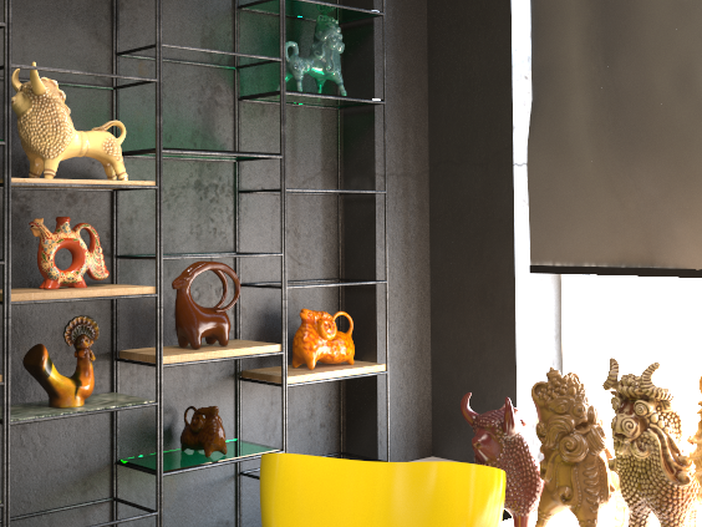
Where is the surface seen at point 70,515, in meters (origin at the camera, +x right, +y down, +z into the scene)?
(-0.89, 0.79, 3.59)

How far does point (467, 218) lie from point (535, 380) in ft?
2.19

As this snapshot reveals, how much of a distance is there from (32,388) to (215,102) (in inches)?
46.0

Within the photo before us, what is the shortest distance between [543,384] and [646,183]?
34.3 inches

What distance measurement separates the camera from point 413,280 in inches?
172

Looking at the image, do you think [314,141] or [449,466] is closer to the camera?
[449,466]

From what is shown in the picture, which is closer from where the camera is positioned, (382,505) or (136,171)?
(382,505)

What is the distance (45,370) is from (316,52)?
1532 mm

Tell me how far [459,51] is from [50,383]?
200 centimetres

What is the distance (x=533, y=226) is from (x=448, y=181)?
0.45 m

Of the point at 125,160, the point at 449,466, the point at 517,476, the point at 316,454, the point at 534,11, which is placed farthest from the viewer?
the point at 316,454

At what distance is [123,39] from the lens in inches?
144

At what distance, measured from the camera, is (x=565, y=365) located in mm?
4289

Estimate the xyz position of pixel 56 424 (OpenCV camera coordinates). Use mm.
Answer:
(-927, 503, 3545)

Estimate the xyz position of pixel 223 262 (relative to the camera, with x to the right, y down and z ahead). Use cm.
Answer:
(-46, -1, 396)

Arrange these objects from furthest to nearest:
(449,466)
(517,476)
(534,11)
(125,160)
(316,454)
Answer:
(316,454) → (534,11) → (125,160) → (517,476) → (449,466)

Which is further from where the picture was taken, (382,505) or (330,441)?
(330,441)

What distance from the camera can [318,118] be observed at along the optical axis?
4.25m

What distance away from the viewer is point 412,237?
4351 mm

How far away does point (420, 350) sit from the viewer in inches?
173

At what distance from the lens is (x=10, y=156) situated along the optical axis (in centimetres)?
313

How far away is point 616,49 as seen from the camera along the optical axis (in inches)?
146

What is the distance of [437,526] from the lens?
274cm
